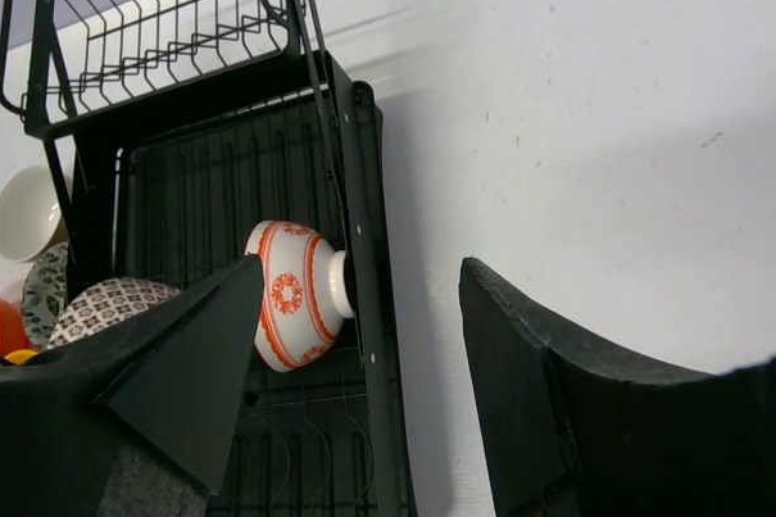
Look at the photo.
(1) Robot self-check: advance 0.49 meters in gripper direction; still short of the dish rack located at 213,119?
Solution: No.
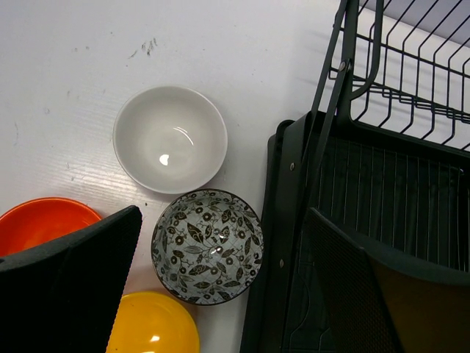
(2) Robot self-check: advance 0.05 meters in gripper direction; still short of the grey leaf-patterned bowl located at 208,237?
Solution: Yes.
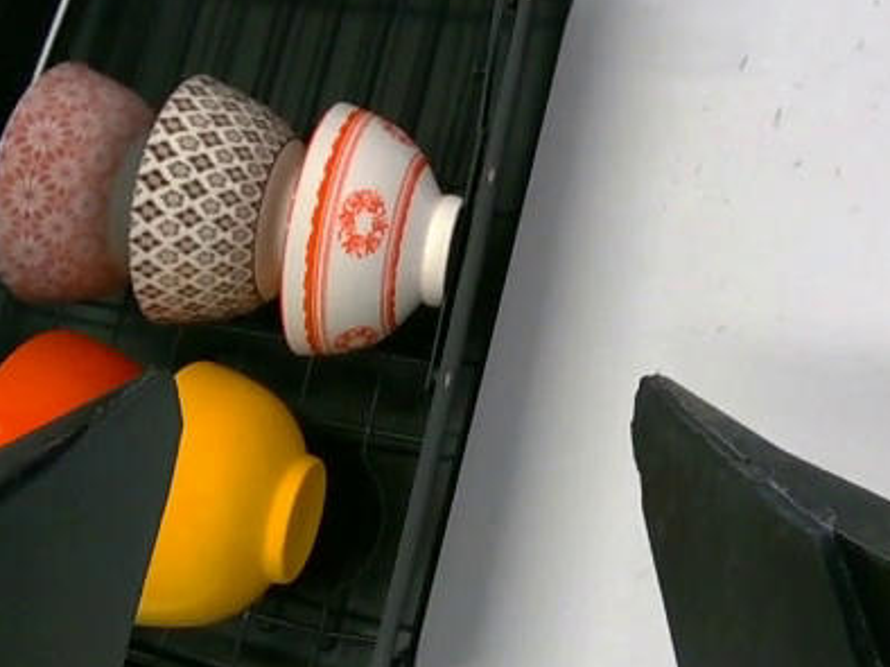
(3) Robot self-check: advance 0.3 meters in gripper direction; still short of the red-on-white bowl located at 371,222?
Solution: No.
